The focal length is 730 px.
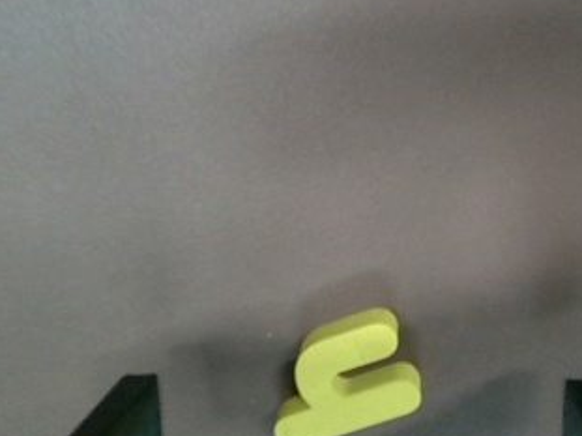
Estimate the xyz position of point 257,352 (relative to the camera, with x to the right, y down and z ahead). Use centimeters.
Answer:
(-0.7, 3.0, 17.0)

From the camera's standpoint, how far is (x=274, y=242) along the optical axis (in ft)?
0.525

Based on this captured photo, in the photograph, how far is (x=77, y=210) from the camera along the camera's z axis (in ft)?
0.541

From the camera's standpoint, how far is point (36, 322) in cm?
17.5

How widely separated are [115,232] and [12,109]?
3.3cm

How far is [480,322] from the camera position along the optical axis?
159 millimetres

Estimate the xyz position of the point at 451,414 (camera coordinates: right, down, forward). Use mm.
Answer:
(37, 45, 168)

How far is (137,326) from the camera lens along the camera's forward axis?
0.564 feet

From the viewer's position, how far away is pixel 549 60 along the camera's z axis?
137mm

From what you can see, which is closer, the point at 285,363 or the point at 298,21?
the point at 298,21

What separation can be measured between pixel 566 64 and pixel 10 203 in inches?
4.75

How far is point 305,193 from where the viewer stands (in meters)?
0.155

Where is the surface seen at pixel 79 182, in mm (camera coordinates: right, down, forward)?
(-44, -8, 163)

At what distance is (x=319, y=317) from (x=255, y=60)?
2.27 inches

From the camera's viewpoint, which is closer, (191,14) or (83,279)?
(191,14)

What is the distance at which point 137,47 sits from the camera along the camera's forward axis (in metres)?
0.151

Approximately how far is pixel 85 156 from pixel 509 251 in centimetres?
9.2

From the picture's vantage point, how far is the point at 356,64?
0.474 feet

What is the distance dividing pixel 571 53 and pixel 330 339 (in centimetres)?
7.7

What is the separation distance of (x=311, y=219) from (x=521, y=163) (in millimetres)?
46

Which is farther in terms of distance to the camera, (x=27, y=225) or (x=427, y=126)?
(x=27, y=225)
